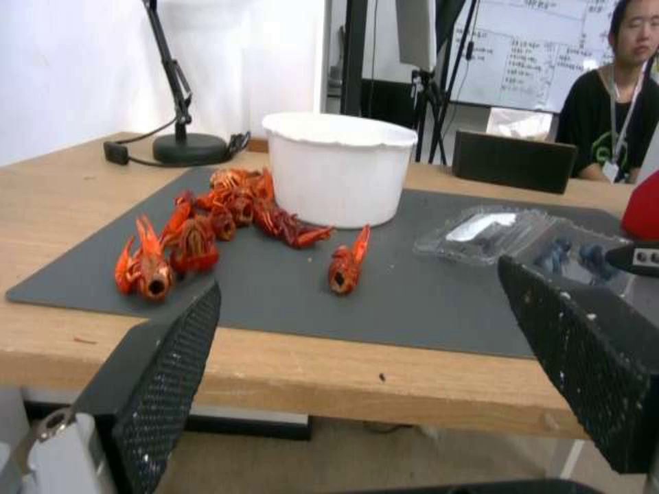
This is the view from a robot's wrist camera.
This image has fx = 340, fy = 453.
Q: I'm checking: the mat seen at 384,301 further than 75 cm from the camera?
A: no
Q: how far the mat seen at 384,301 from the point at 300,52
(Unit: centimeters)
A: Close to 55.1 cm.
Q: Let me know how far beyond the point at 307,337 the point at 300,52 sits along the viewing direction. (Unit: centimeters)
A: I'd say 45.2 cm.
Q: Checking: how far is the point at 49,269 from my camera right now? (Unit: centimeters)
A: The camera is 31.4 cm from the point at 49,269.
